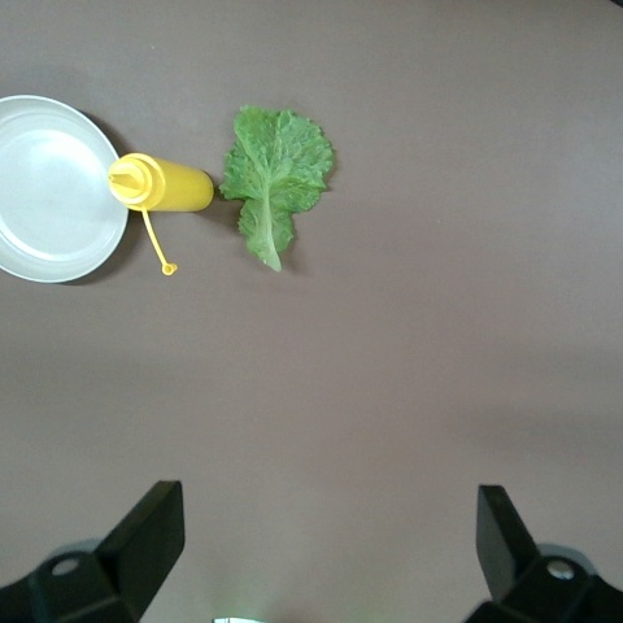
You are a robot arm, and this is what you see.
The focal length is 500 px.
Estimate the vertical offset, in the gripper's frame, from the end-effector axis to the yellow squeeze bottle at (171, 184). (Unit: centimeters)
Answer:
You'd move 14.1 cm up.
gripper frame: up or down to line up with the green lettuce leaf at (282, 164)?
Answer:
Go up.
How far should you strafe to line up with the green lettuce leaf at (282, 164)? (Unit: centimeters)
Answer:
My estimate is 7.7 cm to the left.
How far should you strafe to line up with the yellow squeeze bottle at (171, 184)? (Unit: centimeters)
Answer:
My estimate is 16.3 cm to the left.
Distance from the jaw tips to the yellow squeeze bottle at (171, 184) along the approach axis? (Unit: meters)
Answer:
The yellow squeeze bottle at (171, 184): 0.307 m.
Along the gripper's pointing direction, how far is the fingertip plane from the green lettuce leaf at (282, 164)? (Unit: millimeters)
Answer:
Approx. 397 mm.
